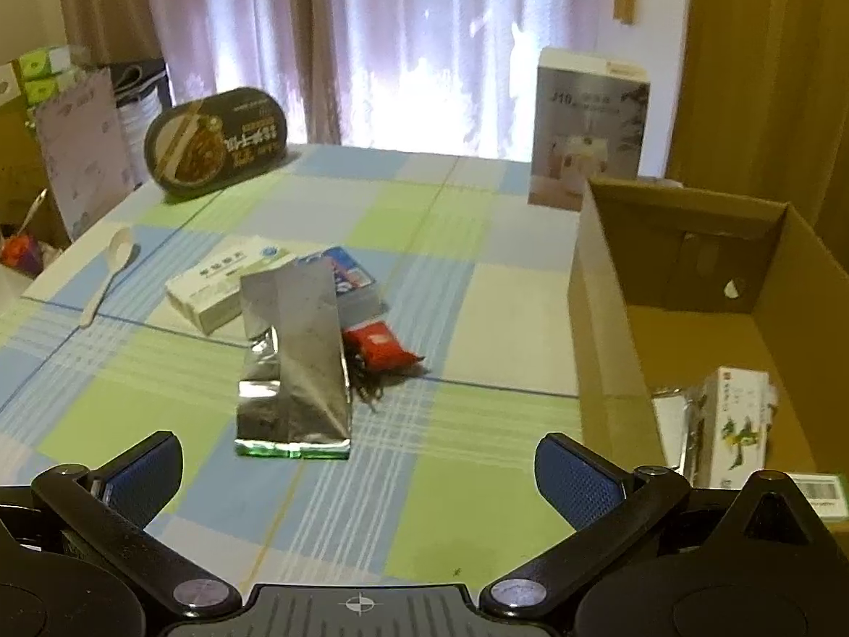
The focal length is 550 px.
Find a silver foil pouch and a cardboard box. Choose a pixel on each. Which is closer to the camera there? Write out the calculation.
Silver foil pouch: at (294, 408), depth ≈ 38.5 cm
Cardboard box: at (684, 281), depth ≈ 45.2 cm
Compare the depths: 38.5 < 45.2
Closer: silver foil pouch
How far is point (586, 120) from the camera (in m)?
0.562
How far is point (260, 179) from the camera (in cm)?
75.4
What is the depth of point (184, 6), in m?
1.527
